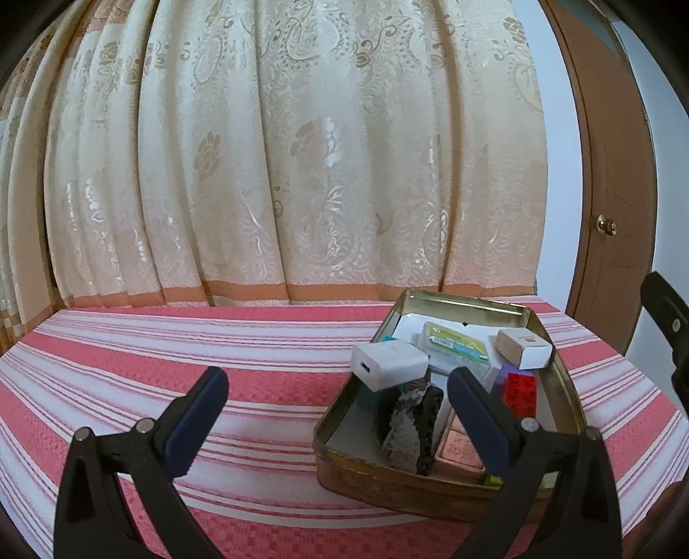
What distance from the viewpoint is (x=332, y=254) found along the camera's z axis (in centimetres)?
42.2

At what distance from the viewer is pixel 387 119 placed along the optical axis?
0.352m

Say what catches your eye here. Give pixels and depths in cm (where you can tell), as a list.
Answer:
- green-labelled clear case [456,344]
- white charger [388,363]: 17.2 cm
- cream patterned curtain [280,150]: 36.1 cm
- dark toy [413,425]: 15.6 cm
- red brick [521,394]: 17.0 cm
- gold metal tin [560,365]

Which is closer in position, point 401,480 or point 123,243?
point 401,480

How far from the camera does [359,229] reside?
1.323 ft

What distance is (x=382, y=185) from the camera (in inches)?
15.48

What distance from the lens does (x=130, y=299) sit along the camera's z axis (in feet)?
1.372

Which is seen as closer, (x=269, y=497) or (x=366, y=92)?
(x=269, y=497)

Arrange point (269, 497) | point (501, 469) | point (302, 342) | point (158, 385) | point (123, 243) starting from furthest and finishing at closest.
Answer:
1. point (123, 243)
2. point (302, 342)
3. point (158, 385)
4. point (269, 497)
5. point (501, 469)

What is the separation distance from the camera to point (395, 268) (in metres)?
0.444

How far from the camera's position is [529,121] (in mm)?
311

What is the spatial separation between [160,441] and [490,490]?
0.491 feet

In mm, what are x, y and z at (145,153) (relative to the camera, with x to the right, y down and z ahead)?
(-316, -232, 302)

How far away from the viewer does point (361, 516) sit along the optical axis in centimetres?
12.5

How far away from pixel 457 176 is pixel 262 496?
471 millimetres

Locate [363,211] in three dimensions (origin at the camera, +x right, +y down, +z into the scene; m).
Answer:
(0.040, -0.127, 0.391)

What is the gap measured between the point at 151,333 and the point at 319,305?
0.287m

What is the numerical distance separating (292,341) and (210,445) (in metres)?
0.181
